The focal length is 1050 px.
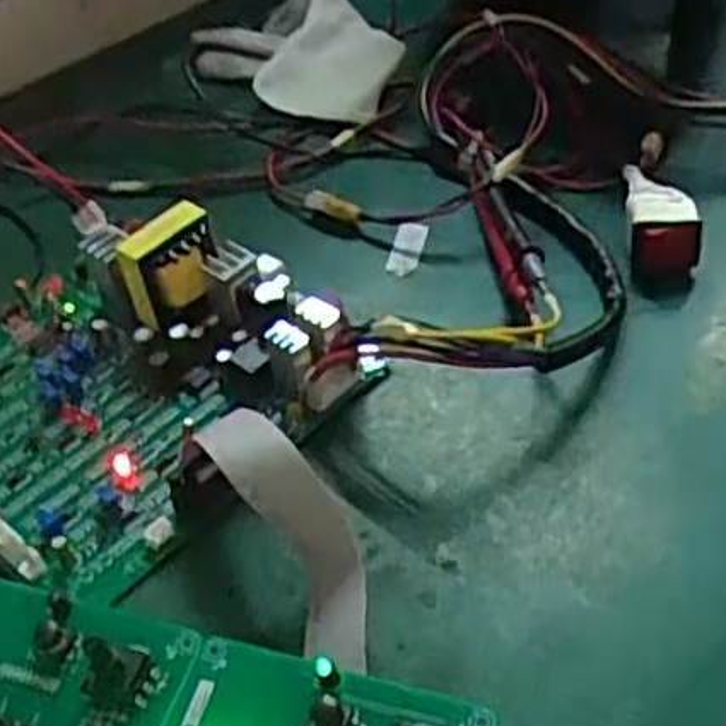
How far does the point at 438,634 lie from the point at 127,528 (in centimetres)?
13.3

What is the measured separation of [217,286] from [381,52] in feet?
0.744

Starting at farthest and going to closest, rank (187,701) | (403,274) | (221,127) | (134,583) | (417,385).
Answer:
(221,127)
(403,274)
(417,385)
(134,583)
(187,701)

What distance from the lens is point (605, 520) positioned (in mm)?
405

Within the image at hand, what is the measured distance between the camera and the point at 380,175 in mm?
580

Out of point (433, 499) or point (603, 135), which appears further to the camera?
point (603, 135)

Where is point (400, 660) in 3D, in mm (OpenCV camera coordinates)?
(13, 105, 365)

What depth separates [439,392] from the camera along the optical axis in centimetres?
45.1

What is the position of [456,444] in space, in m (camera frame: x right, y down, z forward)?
(0.039, 0.034, 0.436)

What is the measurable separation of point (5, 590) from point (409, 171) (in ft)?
1.051

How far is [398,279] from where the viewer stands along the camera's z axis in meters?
0.518

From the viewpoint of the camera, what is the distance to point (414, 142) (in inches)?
23.40

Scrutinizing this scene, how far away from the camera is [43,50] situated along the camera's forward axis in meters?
0.647

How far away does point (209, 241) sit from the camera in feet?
1.577

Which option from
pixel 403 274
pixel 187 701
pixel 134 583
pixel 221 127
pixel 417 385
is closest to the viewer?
pixel 187 701

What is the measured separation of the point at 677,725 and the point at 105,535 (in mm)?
227

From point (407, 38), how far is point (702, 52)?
197 mm

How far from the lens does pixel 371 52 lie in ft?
2.064

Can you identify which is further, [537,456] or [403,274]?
[403,274]

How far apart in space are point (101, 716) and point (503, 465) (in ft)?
0.600

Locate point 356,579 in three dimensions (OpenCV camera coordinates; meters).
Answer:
(-0.002, 0.078, 0.372)

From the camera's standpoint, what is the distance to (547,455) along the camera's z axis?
0.427m

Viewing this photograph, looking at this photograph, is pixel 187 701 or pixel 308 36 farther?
pixel 308 36
